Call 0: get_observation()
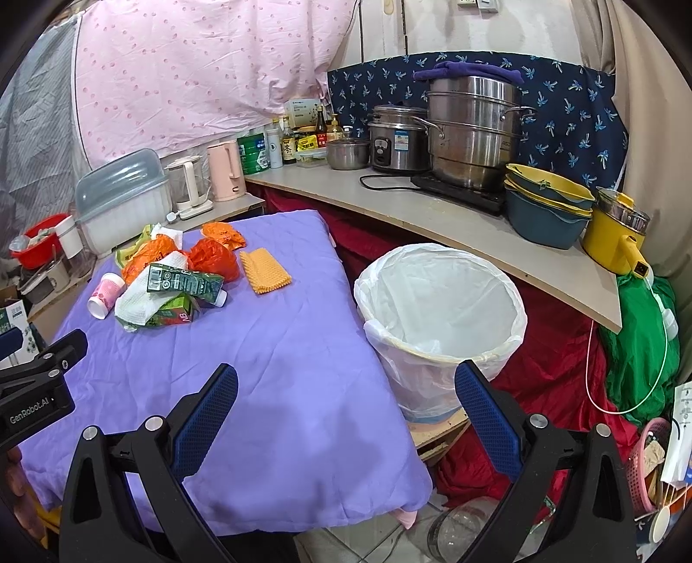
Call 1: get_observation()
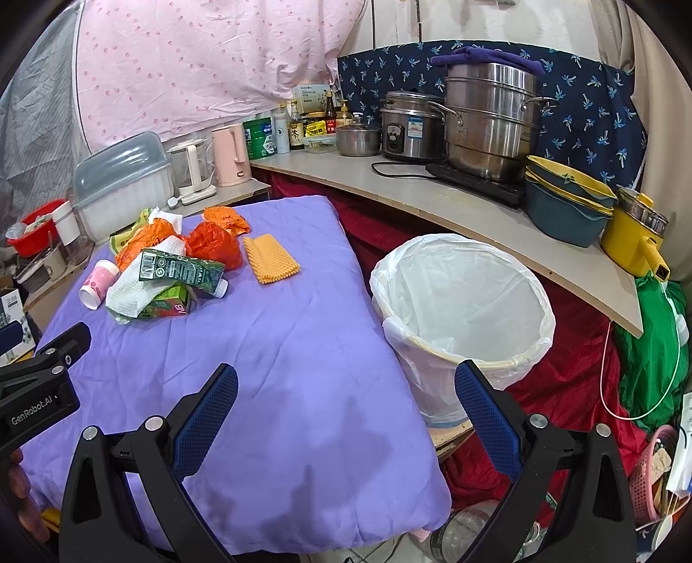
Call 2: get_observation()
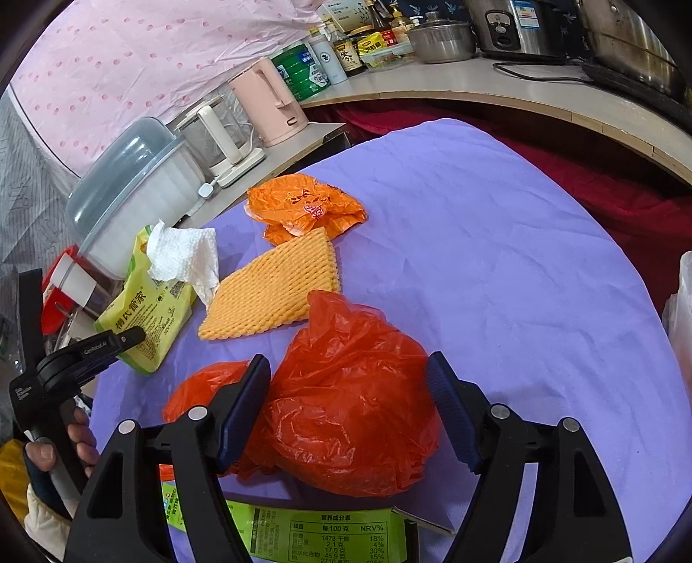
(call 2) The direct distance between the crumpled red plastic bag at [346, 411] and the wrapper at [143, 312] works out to 263mm.
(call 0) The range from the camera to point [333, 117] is 1137mm.
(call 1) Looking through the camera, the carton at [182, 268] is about 303mm away.
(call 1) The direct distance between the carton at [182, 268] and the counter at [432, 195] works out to 535mm.
